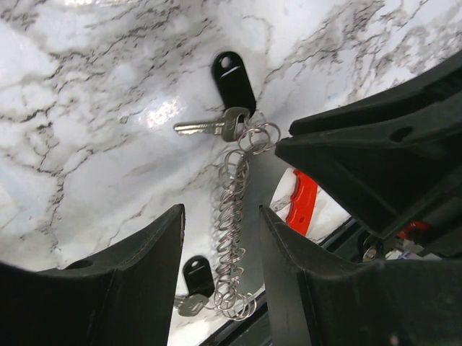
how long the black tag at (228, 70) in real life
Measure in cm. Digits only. 3.5
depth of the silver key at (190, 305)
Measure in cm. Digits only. 23.3
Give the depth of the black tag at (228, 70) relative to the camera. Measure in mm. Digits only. 174
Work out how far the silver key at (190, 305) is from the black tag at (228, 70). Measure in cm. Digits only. 18.6
